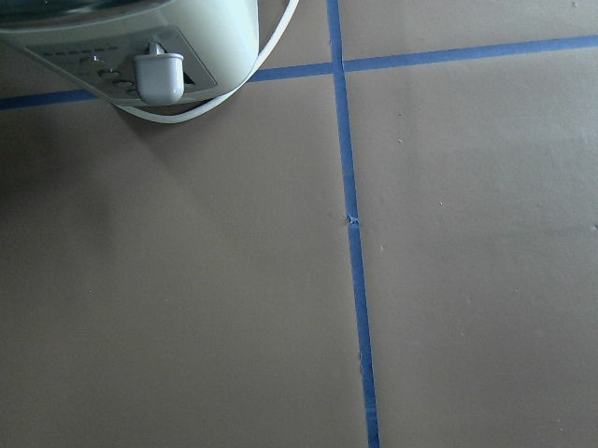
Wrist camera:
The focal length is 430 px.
For this photo, is the spot at pixel <157, 41> or the spot at pixel <336, 194> closer to the camera?
Answer: The spot at pixel <157, 41>.
Report the depth value at the spot at pixel <421, 194>.
Answer: Approximately 37.5cm.
what depth is the spot at pixel <320, 388> at
Answer: Approximately 38.0cm.
How far is the spot at pixel <387, 221> from me, looking through this camera?
Answer: Approximately 37.7cm.
Give me the depth of the spot at pixel <394, 419>.
Answer: Approximately 37.8cm.
